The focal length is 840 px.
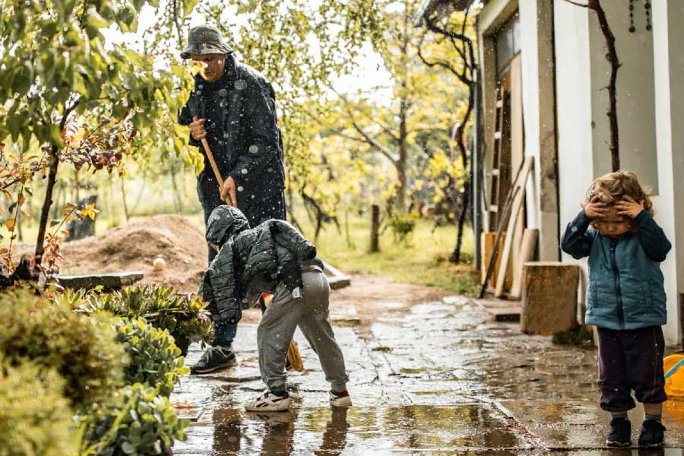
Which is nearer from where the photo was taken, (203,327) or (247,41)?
(203,327)

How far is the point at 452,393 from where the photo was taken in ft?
15.7

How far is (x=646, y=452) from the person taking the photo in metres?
3.53

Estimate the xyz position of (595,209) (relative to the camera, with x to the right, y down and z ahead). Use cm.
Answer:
(114, -8, 379)

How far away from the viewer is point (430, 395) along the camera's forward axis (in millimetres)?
4730

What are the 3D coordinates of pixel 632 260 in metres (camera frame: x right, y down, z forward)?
(1.31, 0.14, 3.77)

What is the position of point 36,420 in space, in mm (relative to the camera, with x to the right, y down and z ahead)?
(-700, 442, 1920)

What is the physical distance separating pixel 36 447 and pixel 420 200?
21.9m

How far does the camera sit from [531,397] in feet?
15.2

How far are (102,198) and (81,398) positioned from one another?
20994mm

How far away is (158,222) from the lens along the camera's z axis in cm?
1145

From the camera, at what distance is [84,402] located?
7.70ft

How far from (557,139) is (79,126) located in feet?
16.9

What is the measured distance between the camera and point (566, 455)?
3.45 meters

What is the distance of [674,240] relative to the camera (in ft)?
18.0

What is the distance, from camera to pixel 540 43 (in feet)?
26.3

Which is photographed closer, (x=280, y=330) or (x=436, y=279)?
(x=280, y=330)

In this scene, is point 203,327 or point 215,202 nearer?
point 203,327

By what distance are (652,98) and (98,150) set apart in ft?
14.0

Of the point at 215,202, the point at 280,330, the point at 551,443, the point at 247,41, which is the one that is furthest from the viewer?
the point at 247,41

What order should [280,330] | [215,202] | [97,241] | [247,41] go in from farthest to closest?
1. [97,241]
2. [247,41]
3. [215,202]
4. [280,330]

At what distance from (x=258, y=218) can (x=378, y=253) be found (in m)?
9.93

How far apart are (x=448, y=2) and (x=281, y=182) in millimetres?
5622
